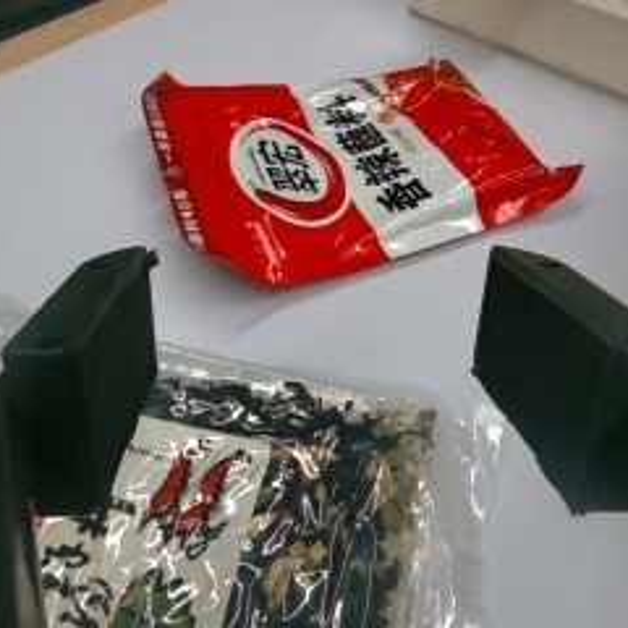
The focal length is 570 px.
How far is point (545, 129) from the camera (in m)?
0.36
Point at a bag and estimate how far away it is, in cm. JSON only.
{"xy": [278, 522], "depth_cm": 19.5}
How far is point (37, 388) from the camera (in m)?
0.07
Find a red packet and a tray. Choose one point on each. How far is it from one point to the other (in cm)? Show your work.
Red packet: at (344, 163), depth ≈ 33.0 cm
Tray: at (618, 40), depth ≈ 35.1 cm
Difference in the image plane ≈ 19.3 cm
Depth difference = 35.1 − 33.0 = 2.1 cm
Total distance = √(difference in the image plane² + depth difference²) = √(19.3² + 2.1²) = 19.4 cm
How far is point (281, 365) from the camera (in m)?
0.26
